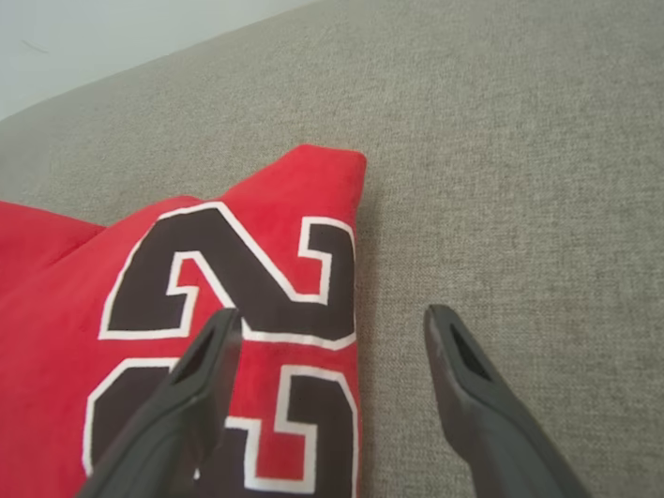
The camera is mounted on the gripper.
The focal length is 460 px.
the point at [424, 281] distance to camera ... 0.147 m
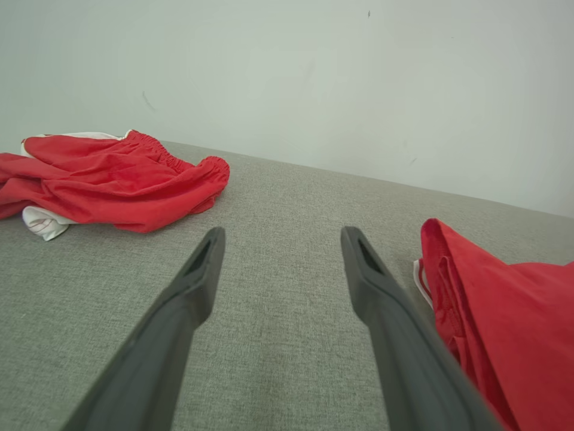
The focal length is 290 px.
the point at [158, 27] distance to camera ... 0.500 m
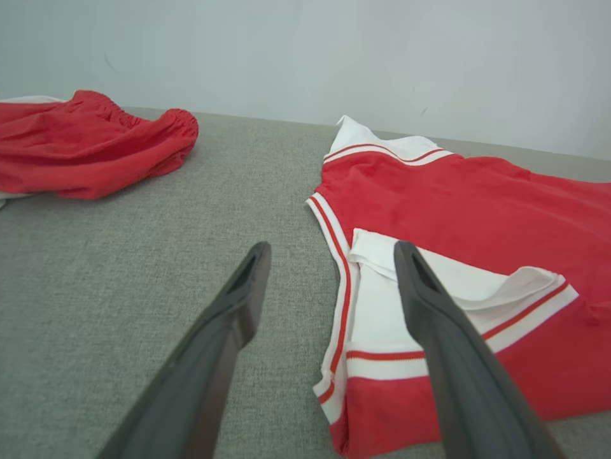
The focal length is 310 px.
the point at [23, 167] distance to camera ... 0.207 m
